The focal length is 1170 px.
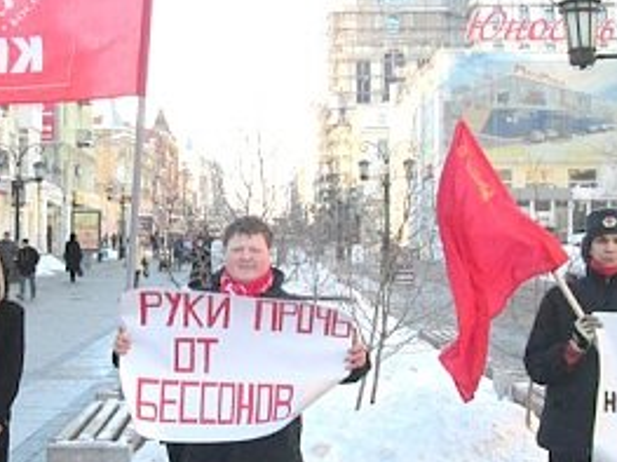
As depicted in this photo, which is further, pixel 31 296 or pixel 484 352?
pixel 31 296

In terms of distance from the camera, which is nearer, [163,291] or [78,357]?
[163,291]

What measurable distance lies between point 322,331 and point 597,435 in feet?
3.93

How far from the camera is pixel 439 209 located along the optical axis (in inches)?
205

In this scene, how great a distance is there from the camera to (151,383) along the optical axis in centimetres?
495

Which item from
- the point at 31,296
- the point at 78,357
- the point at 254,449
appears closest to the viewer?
the point at 254,449

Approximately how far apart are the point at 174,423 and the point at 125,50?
179 centimetres

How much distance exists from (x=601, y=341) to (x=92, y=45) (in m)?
2.66

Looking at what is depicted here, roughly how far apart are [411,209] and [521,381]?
3.10m

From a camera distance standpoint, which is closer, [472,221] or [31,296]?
[472,221]

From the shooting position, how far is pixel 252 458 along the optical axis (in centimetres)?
483

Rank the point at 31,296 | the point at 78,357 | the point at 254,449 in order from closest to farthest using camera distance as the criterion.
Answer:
the point at 254,449, the point at 78,357, the point at 31,296

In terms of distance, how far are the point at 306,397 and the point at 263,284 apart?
0.53 metres

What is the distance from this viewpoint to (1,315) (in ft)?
17.3

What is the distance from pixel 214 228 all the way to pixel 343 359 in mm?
19096

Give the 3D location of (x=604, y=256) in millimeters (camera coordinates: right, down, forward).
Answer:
(1214, 112, 4993)

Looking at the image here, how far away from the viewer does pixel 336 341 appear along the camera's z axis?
502cm

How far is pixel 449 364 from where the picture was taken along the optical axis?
5.17m

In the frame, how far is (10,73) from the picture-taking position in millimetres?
5449

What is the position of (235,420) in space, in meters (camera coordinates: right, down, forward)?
(-0.30, 0.80, 4.87)

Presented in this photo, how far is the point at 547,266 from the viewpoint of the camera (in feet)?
16.7

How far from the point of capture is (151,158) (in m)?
50.7

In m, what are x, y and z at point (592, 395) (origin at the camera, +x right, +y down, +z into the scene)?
(1.17, 0.68, 4.95)
